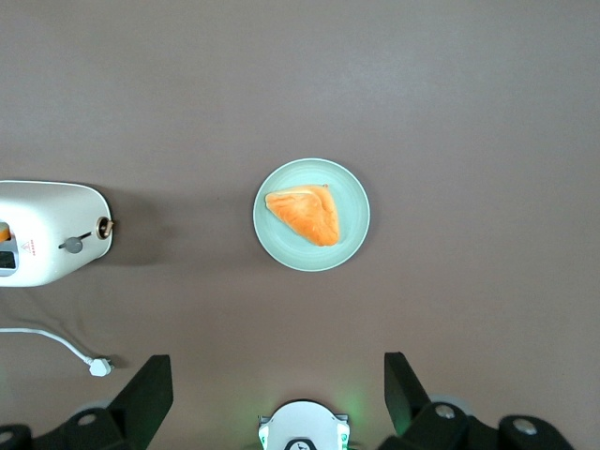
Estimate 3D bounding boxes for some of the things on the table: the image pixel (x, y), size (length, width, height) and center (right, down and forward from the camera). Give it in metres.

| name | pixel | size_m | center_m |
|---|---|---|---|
| light green plate | [290, 249] | [0.197, 0.195, 0.016] | [0.020, -0.015, 0.634] |

